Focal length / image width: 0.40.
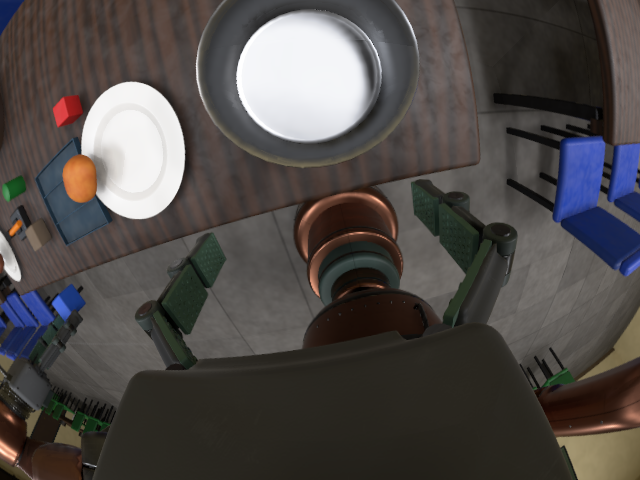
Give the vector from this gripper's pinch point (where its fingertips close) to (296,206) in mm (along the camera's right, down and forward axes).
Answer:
(-117, -162, 1150)

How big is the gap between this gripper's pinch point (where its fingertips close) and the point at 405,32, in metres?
0.245

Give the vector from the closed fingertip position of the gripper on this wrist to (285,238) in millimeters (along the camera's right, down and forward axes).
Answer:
(-186, 4, 1242)

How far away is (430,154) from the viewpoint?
41.9cm

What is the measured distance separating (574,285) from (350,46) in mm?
3232

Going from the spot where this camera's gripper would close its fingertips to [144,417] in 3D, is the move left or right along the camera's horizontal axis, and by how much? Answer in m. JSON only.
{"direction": "left", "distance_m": 0.033}

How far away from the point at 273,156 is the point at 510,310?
8.240 ft

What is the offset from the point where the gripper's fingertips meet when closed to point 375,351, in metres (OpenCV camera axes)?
(0.016, 0.033, -0.125)

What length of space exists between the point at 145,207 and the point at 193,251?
40.2 centimetres

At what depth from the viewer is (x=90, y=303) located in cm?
169.9

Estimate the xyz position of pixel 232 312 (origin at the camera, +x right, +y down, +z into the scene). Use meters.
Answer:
(-0.620, 0.514, 1.696)

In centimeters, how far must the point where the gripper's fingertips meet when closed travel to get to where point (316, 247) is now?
75.5

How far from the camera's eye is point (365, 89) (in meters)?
0.360

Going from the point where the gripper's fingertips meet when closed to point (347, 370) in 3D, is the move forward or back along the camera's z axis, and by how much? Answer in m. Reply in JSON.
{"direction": "back", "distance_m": 0.128}

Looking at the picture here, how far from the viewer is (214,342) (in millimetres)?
1877

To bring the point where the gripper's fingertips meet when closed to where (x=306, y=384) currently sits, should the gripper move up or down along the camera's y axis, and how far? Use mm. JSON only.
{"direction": "down", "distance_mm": 38}

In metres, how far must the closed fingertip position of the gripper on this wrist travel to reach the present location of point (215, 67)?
0.256

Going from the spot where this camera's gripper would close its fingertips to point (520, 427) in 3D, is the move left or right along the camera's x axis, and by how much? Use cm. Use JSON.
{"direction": "right", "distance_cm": 3.5}

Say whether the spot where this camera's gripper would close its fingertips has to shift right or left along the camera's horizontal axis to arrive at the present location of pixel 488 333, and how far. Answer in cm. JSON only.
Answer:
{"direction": "right", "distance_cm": 3.7}

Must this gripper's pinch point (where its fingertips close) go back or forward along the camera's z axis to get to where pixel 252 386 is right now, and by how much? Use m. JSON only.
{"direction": "back", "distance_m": 0.127}
